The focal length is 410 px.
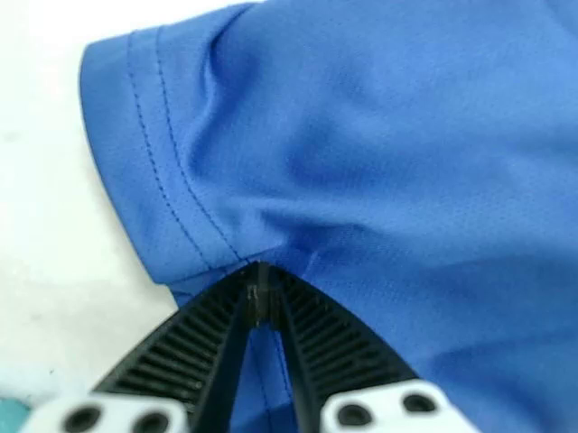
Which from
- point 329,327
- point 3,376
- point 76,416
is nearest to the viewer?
point 76,416

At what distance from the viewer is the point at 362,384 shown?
0.081 metres

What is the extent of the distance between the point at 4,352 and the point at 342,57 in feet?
0.482

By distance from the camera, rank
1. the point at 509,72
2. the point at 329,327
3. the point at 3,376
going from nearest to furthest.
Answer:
1. the point at 329,327
2. the point at 509,72
3. the point at 3,376

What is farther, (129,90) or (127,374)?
(129,90)

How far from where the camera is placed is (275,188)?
12.1 centimetres

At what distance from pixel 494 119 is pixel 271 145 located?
0.212 feet

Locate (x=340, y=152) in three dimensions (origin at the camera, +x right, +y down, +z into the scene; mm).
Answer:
(15, -18, 119)

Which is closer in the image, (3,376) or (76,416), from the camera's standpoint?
(76,416)

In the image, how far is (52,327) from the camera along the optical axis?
136 mm

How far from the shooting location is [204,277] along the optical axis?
125mm

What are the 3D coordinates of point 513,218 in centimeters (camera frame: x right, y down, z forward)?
(6.6, 0.1, 12.1)

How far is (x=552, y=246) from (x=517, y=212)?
1.5 cm

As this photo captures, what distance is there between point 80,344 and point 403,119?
12.5cm

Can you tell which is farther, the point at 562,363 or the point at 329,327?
the point at 562,363

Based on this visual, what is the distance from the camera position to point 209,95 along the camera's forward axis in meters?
0.117

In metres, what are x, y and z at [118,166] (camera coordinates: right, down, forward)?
(-0.048, -0.014, 0.116)

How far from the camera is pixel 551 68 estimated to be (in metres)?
0.118

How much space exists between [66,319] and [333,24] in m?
0.124

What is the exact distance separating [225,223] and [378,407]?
6.7 cm

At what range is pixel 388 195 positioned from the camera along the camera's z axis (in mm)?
121

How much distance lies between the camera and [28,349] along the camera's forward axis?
0.454ft

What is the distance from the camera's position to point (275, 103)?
0.116m
